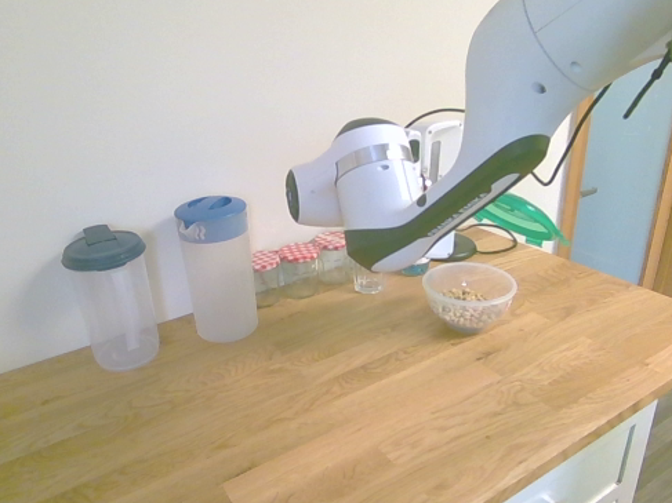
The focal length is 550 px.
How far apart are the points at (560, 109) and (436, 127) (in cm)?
28.7
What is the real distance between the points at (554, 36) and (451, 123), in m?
0.334
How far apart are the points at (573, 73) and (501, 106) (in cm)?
5.6
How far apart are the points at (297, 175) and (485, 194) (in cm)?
24.6
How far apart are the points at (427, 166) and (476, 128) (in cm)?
27.3
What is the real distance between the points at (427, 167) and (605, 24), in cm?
36.8
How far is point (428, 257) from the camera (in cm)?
79.1
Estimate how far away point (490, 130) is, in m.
0.465
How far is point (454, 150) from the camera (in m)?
0.758
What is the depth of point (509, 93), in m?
0.443
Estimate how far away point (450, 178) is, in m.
0.512
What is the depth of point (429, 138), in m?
0.734
